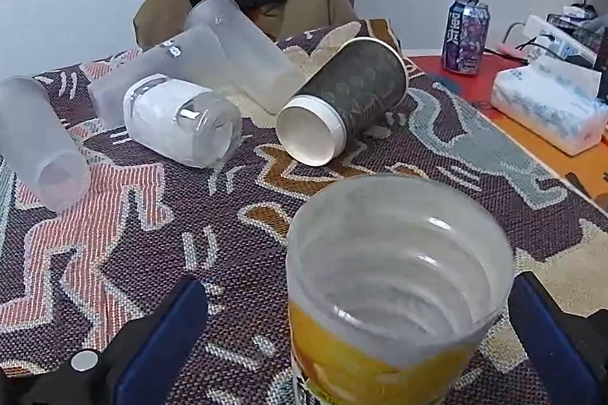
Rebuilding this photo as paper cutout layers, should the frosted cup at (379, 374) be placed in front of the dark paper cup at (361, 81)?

yes

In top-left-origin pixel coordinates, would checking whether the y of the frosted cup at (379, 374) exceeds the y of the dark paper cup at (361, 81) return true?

yes

